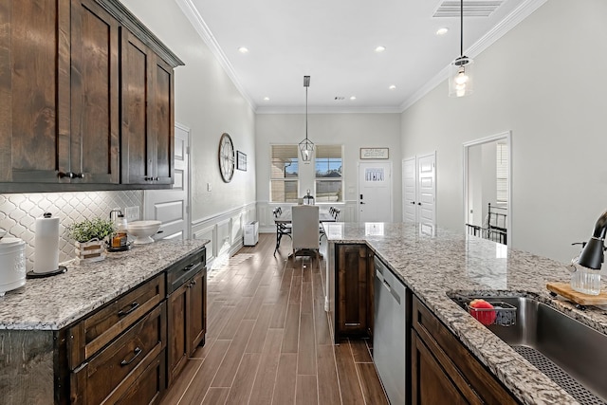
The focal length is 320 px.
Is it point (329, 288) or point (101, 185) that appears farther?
point (329, 288)

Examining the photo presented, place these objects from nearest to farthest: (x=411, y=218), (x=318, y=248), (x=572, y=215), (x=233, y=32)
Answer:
(x=572, y=215) < (x=233, y=32) < (x=318, y=248) < (x=411, y=218)

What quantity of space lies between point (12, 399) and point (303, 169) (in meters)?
7.86

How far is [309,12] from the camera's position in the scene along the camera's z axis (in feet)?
12.8

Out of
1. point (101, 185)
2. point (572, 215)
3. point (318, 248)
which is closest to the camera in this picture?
point (101, 185)

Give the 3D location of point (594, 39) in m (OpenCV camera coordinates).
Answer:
(2.64, -1.48, 2.87)

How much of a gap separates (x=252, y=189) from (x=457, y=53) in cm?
532

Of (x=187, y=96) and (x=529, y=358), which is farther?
(x=187, y=96)

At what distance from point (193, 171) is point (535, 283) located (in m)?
3.62

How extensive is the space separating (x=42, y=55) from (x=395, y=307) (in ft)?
6.78

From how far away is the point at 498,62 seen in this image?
4320mm

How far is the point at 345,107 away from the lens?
8531 millimetres

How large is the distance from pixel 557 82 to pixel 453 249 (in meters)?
2.49

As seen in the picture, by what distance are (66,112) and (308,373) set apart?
85.9 inches

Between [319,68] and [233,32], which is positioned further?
[319,68]

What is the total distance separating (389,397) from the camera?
189 cm

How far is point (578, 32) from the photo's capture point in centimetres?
303

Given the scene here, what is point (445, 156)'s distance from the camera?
238 inches

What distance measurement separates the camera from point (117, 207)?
243cm

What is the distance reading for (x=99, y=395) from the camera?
128 centimetres

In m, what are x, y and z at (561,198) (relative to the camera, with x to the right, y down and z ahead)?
(2.69, -0.04, 3.31)

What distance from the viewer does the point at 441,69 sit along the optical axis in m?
5.86

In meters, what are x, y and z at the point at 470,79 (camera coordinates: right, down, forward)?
(1.40, -1.03, 2.65)
